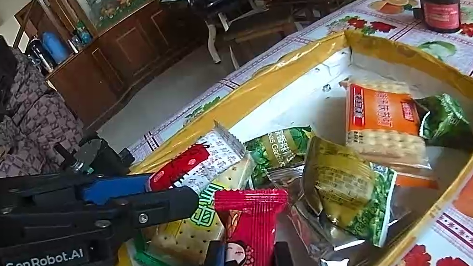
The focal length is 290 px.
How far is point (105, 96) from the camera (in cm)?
250.5
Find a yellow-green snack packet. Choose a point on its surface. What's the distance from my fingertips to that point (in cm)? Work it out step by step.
Where the fingertips would meet: pixel (250, 254), depth ≈ 12.9 cm
Yellow-green snack packet: pixel (350, 189), depth ≈ 14.1 cm
Forward = object depth - fingertip depth = 14.1 - 12.9 = 1.2 cm
Right of the fingertips ≈ 5.0 cm
Down from the fingertips ≈ -2.8 cm
Total distance = √(forward² + right² + down²) = √(1.2² + 5.0² + (-2.8)²) = 5.9 cm
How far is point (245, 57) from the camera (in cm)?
151.4
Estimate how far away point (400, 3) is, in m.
0.368
